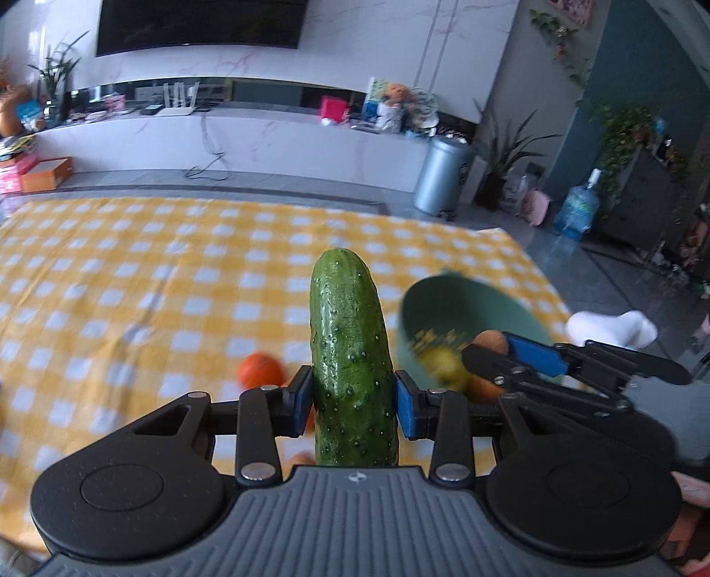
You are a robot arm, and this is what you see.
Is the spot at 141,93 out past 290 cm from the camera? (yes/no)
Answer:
No.
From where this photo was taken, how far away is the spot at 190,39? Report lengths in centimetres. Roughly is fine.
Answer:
Around 117 cm.
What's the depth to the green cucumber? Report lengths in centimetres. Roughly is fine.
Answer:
Around 14 cm.
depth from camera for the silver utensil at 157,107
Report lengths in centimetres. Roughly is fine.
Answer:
This photo doesn't show any silver utensil.
